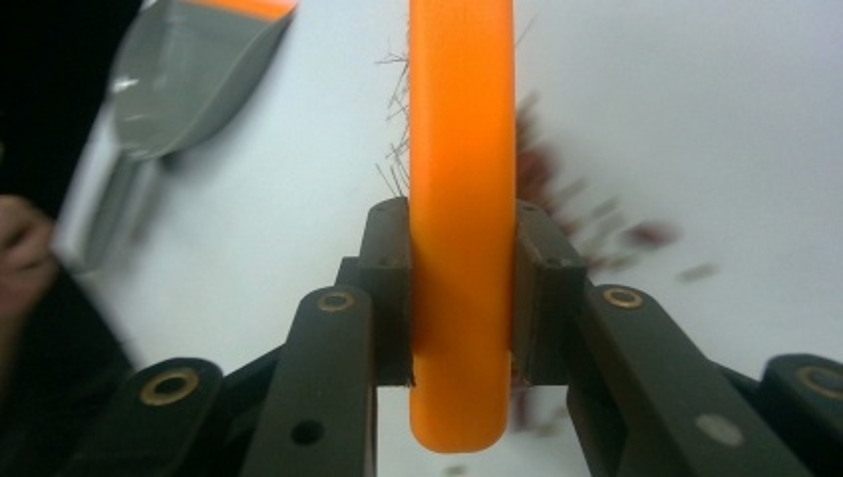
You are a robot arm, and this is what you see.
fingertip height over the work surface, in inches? The tips are 3.2 inches up.
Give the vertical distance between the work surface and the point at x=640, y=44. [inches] It's 0.0 inches up.
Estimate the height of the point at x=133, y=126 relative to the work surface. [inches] It's 1.0 inches up.
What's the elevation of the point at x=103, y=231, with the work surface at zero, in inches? It's 1.4 inches up.
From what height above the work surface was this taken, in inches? It's 7.1 inches up.
